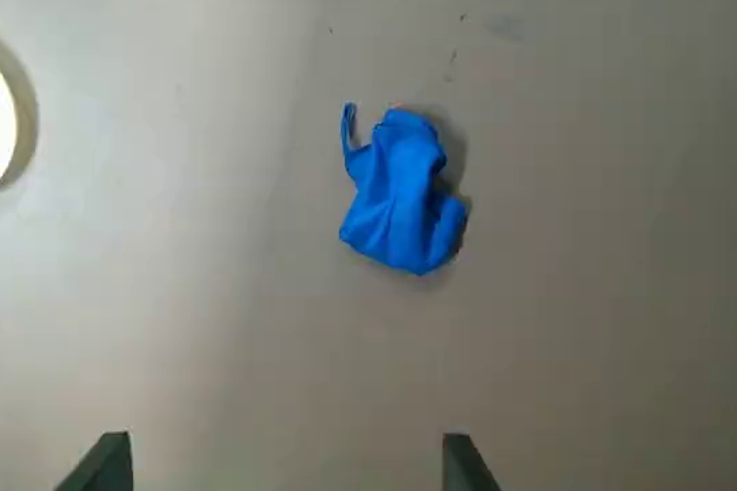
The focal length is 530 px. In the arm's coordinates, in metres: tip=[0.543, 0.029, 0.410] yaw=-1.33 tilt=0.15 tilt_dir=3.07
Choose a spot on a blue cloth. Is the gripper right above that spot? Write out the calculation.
Blue cloth: at (403, 224)
Where the gripper would land: (331, 206)
Offset right in the picture ≈ 0.071 m
Offset up in the picture ≈ -0.010 m
Picture right, in the arm's axes = (cos(yaw), sin(yaw)) = (cos(-1.33), sin(-1.33)) = (0.238, -0.971)
Picture up, in the arm's axes = (-sin(yaw), cos(yaw)) = (0.971, 0.238)
Move = offset right × picture right + offset up × picture up = 0.071 × (0.238, -0.971) + (-0.010) × (0.971, 0.238) = (0.007, -0.071) m
Goal = tip + move = (0.543, 0.029) + (0.007, -0.071) = (0.550, -0.042) m
Distance to move = √(0.007² + (-0.071)²) = 0.071 m
Lined up (within 0.02 m)? 0.071 ≥ 0.02, so no
